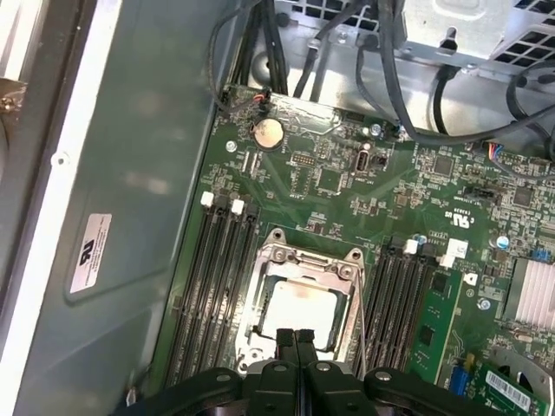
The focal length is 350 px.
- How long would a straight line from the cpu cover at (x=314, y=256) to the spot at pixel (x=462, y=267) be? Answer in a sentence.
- From the cpu cover at (x=314, y=256) to the spot at pixel (x=462, y=267) it is 103 mm.
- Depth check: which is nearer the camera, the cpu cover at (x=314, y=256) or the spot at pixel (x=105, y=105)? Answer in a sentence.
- Between the cpu cover at (x=314, y=256) and the spot at pixel (x=105, y=105), the one closer to the camera is the spot at pixel (x=105, y=105).
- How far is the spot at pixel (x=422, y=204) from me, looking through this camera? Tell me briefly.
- The spot at pixel (x=422, y=204) sits 236 mm from the camera.
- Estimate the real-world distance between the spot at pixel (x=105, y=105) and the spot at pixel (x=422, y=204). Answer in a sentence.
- Going straight from the spot at pixel (x=105, y=105) to the spot at pixel (x=422, y=204) covers 203 mm.
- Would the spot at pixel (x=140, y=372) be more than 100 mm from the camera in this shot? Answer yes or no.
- Yes
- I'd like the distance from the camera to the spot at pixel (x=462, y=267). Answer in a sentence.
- Looking through the camera, the spot at pixel (x=462, y=267) is about 234 mm away.
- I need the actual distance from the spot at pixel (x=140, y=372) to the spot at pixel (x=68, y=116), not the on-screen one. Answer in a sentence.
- The spot at pixel (x=68, y=116) lies at a distance from the spot at pixel (x=140, y=372) of about 197 mm.
